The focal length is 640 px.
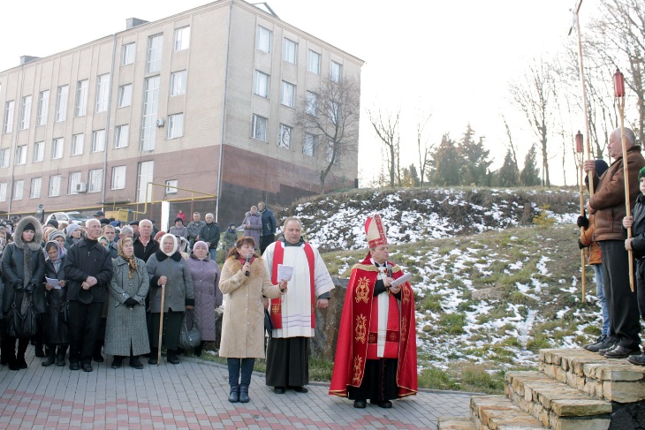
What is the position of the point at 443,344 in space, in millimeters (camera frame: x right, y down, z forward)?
(2089, 2251, 11190)

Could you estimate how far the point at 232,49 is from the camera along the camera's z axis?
31.6 metres

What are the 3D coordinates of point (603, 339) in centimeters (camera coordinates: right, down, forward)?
(264, 117, 610)

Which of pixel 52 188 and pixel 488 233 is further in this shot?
pixel 52 188

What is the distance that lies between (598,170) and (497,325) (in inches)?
218

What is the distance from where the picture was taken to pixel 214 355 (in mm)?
10396

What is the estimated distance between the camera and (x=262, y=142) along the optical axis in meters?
33.3

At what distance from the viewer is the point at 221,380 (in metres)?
8.61

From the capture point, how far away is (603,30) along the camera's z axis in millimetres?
24708

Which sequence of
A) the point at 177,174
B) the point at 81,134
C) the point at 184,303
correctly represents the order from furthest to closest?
the point at 81,134
the point at 177,174
the point at 184,303

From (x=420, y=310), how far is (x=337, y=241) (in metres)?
10.1

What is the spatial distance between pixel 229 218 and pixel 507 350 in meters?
21.3

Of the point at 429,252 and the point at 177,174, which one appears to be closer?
the point at 429,252

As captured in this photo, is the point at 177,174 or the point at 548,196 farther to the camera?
the point at 177,174

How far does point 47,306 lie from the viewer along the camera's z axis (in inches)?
353

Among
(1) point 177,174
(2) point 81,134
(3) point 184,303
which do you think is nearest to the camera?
(3) point 184,303

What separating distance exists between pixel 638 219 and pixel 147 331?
22.5 ft

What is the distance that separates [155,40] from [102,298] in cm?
2867

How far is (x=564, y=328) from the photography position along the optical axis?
37.3ft

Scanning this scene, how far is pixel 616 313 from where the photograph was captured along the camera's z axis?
17.6ft

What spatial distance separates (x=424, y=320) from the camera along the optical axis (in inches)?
481

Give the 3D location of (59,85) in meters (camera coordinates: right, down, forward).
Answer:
(-16.64, -8.23, 40.32)

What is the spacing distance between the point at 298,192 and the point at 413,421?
28470 millimetres
